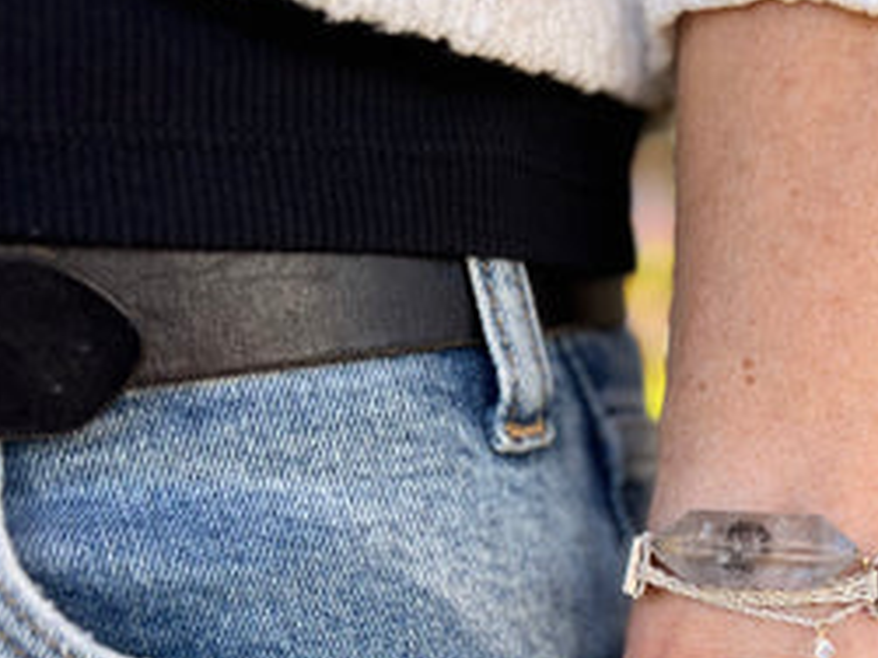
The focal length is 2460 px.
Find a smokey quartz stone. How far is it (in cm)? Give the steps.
Position in the image: (757, 551)
Endpoints: (652, 547), (862, 558)
Size in pixels = √((862 − 652)² + (558 − 547)²) = 210 px
Actual size ≈ 4.5 cm
Depth = focal length × actual size ÷ size in pixels = 2460 × 4.5 ÷ 210 = 52.7 cm
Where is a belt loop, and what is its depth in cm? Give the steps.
Position in the image: (515, 355)
Endpoints: (498, 260), (529, 449)
Size in pixels = √((529 − 498)² + (449 − 260)²) = 192 px
Actual size ≈ 4.2 cm
Depth = focal length × actual size ÷ size in pixels = 2460 × 4.2 ÷ 192 = 53.8 cm
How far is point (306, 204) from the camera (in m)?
0.506
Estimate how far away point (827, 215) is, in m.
0.523
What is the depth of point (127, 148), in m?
0.489
